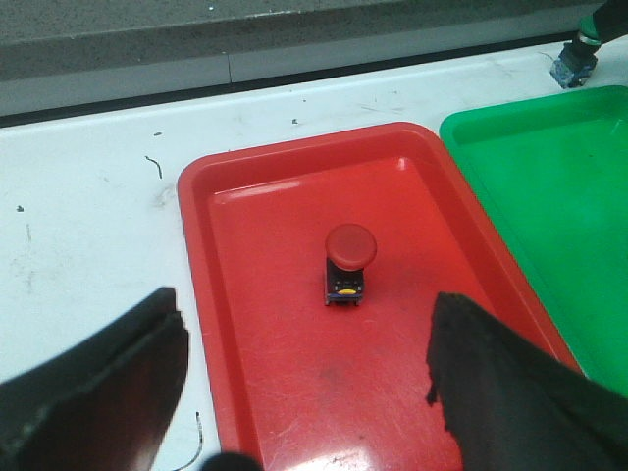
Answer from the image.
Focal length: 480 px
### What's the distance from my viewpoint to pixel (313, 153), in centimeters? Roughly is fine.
The camera sees pixel (313, 153) at a depth of 48 centimeters.

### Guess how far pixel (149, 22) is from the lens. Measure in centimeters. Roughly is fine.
Pixel (149, 22) is at a depth of 47 centimeters.

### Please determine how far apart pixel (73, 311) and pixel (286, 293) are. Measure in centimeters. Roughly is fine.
A straight line from pixel (73, 311) to pixel (286, 293) would be 17 centimeters long.

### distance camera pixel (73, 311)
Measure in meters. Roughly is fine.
The camera sees pixel (73, 311) at a depth of 0.39 meters.

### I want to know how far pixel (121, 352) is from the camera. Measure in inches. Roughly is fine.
The camera is separated from pixel (121, 352) by 3 inches.

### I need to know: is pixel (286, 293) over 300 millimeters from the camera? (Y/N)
Y.

